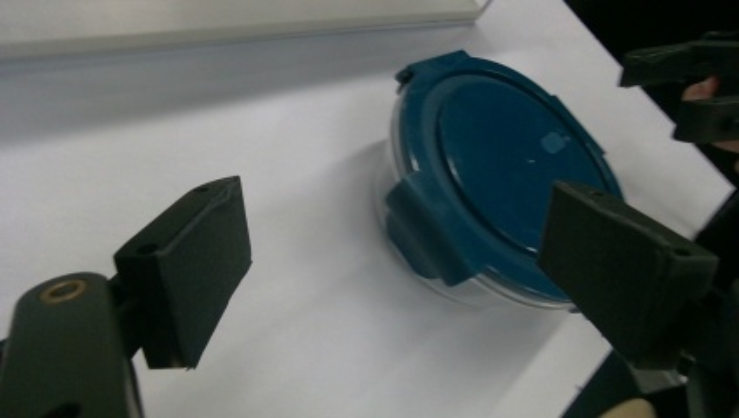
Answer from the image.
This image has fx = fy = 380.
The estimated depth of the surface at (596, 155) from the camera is 0.227 metres.
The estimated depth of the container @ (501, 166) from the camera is 0.185 metres.
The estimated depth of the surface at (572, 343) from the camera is 0.247 metres.
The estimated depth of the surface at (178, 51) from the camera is 0.225 metres.
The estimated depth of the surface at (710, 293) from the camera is 0.070 metres.
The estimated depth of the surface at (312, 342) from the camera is 0.181 metres.
